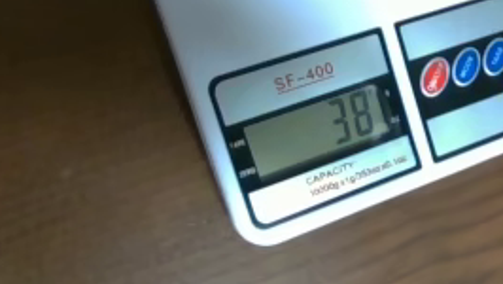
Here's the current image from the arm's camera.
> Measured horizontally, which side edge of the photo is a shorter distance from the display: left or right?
right
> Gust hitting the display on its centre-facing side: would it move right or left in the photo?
right
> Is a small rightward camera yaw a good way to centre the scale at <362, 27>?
yes
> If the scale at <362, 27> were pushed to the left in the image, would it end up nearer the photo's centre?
yes
